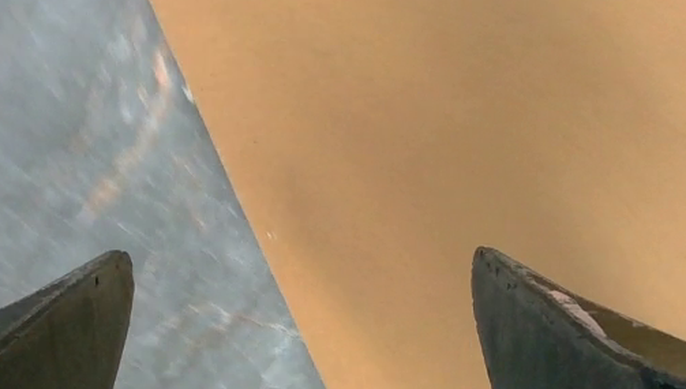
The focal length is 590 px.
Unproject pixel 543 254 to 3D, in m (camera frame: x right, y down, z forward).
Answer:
(0.092, 0.028, 0.278)

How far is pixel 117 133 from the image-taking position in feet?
1.074

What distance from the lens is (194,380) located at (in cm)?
32.7

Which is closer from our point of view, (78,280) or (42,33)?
(78,280)

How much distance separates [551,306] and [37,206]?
319mm

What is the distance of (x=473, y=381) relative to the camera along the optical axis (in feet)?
0.973

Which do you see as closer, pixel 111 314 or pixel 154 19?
pixel 111 314

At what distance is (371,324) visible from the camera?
30.5 centimetres

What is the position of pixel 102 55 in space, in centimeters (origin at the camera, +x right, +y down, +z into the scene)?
(-13.7, -7.9, 32.7)

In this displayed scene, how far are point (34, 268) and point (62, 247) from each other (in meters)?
0.023

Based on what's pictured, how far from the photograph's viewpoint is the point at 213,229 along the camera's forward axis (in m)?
0.321

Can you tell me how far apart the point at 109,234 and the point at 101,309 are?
0.225 m

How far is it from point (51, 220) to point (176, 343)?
10.4cm

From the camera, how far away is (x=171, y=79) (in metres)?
0.321

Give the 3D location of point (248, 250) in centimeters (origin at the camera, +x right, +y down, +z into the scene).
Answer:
(-5.2, 3.0, 31.9)

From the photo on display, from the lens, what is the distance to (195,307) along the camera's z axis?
12.78 inches

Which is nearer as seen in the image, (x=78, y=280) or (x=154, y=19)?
(x=78, y=280)

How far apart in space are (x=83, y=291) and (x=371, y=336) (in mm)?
211

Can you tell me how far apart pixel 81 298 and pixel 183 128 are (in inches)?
8.68

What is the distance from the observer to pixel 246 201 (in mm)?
314

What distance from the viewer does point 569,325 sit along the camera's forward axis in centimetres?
9.7
